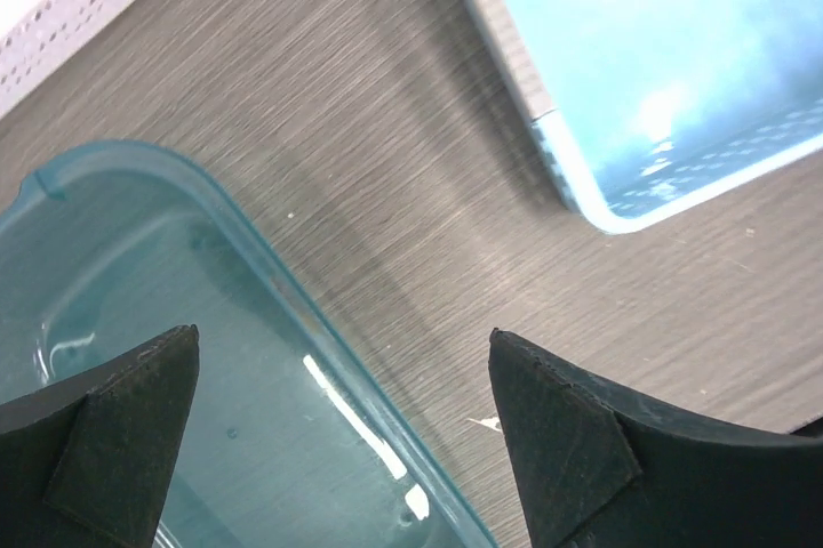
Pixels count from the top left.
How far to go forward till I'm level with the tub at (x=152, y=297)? Roughly 12.9 centimeters ahead of the tips.
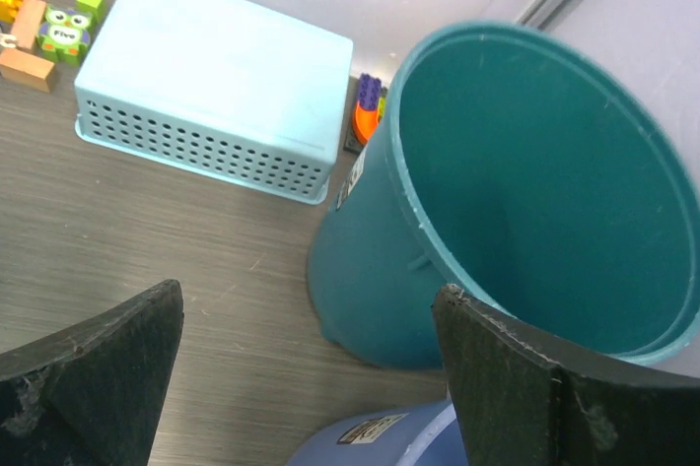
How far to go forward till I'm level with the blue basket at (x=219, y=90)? Roughly 32.2 centimeters ahead of the tips.
